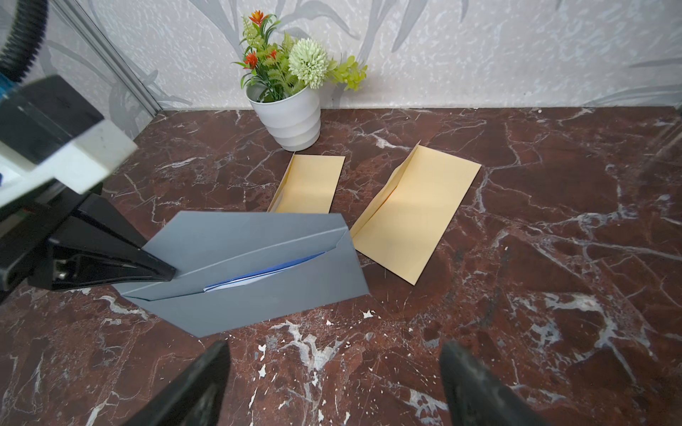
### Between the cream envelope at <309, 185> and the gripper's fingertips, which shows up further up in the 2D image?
The cream envelope at <309, 185>.

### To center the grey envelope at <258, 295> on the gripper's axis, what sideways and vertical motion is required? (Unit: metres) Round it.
Left 0.08 m, down 0.10 m.

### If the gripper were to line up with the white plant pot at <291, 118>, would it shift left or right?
Left.

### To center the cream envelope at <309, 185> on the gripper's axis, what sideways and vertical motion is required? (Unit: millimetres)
Left 47 mm, down 61 mm.

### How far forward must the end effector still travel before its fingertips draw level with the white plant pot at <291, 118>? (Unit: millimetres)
Approx. 378 mm.

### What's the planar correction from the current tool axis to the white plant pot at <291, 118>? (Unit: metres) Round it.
Left 0.08 m, up 0.04 m.

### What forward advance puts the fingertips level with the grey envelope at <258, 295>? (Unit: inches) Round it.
Approx. 5 in.

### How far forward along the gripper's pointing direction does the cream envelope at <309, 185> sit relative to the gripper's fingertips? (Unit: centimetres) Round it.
Approx. 35 cm.

